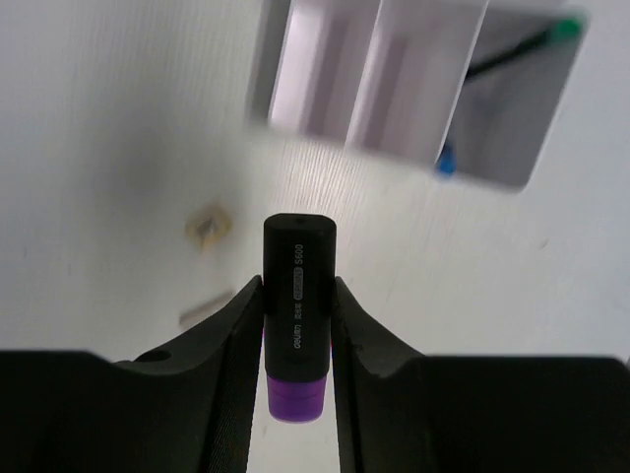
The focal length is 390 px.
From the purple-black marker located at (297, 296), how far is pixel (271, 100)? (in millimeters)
I'd say 211 millimeters.
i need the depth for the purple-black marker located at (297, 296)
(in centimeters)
It's 13.5 centimeters away.
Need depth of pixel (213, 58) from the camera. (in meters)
Somewhere near 0.295 meters.
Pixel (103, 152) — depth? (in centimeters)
The camera is 30.1 centimeters from pixel (103, 152).
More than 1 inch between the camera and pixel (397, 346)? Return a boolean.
True
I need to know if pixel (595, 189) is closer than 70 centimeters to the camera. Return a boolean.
True
